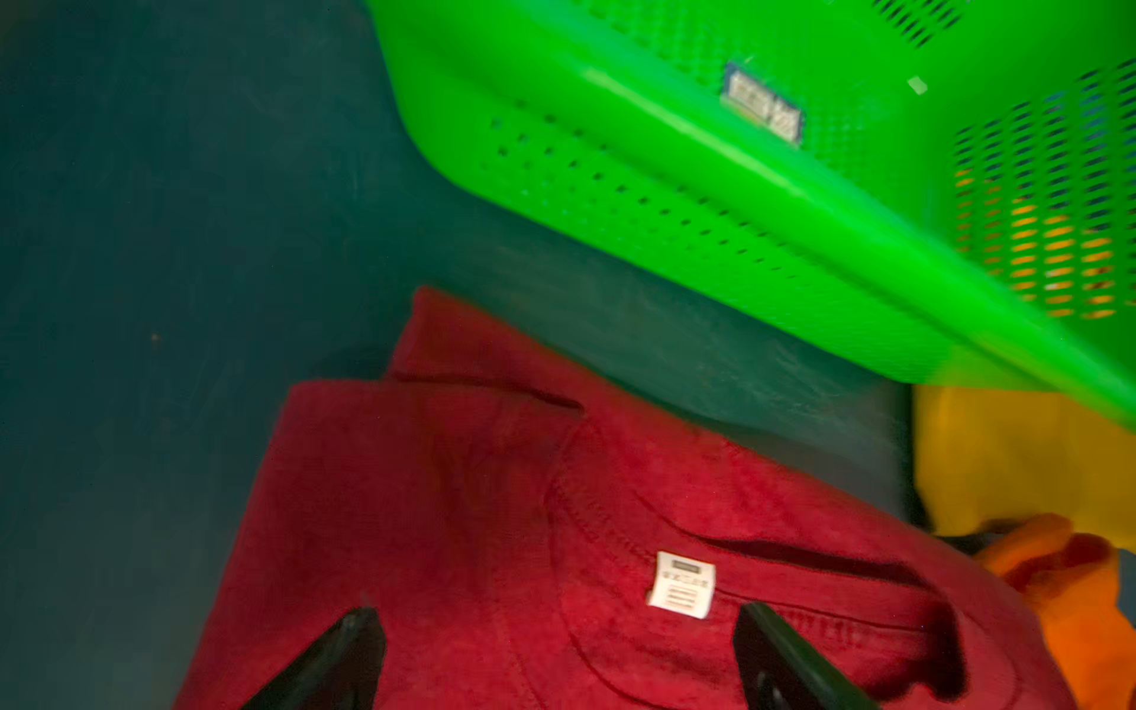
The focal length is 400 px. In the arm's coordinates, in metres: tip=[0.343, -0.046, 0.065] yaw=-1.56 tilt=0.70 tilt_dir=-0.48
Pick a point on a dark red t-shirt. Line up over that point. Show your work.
Dark red t-shirt: pixel (475, 494)
Spot straight below the gripper: (517, 544)
Gap right in the image ≈ -0.014 m
Gap up in the image ≈ 0.015 m
Image right, in the arm's axes = (cos(yaw), sin(yaw)) = (cos(-1.56), sin(-1.56)) = (0.011, -1.000)
Image up, in the arm's axes = (-sin(yaw), cos(yaw)) = (1.000, 0.011)
Move = gap right × image right + gap up × image up = -0.014 × (0.011, -1.000) + 0.015 × (1.000, 0.011) = (0.015, 0.014) m
Goal = tip + move = (0.343, -0.046) + (0.015, 0.014) = (0.358, -0.032) m
Length of the move = √(0.015² + 0.014²) = 0.021 m
Already lined up (within 0.02 m)? 0.021 ≥ 0.02, so no
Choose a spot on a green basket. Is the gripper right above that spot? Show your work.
Green basket: pixel (865, 203)
Spot straight below the gripper: (517, 544)
Gap right in the image ≈ 0.069 m
Gap up in the image ≈ 0.088 m
Image right, in the arm's axes = (cos(yaw), sin(yaw)) = (cos(-1.56), sin(-1.56)) = (0.011, -1.000)
Image up, in the arm's axes = (-sin(yaw), cos(yaw)) = (1.000, 0.011)
Move = gap right × image right + gap up × image up = 0.069 × (0.011, -1.000) + 0.088 × (1.000, 0.011) = (0.089, -0.068) m
Goal = tip + move = (0.343, -0.046) + (0.089, -0.068) = (0.432, -0.114) m
Length of the move = √(0.089² + (-0.068)²) = 0.112 m
Lined up (within 0.02 m)? 0.112 ≥ 0.02, so no
